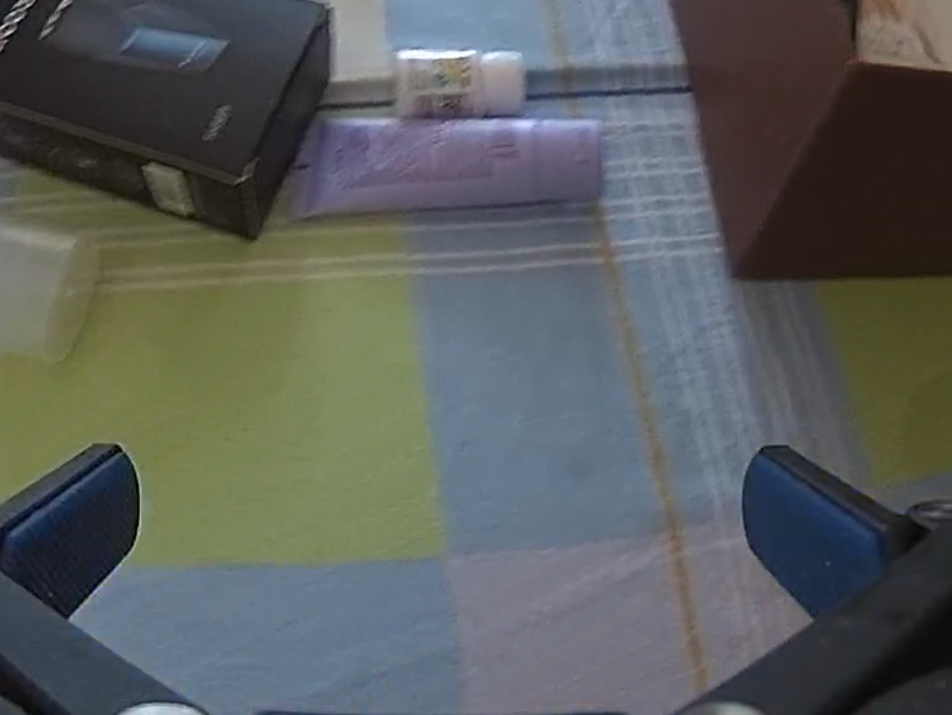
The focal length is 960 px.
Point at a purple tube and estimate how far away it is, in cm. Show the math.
Position in the image: (357, 162)
Edges: (306, 168), (601, 153)
Apparent size = √((601 − 306)² + (168 − 153)²) = 295 px
True size ≈ 10.6 cm
Depth = focal length × true size / apparent size = 960 × 10.6 / 295 = 34.5 cm
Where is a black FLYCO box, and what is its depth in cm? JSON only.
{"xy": [164, 86], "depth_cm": 30.8}
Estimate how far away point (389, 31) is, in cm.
38.3
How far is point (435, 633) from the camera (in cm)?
26.2
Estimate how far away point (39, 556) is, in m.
0.106
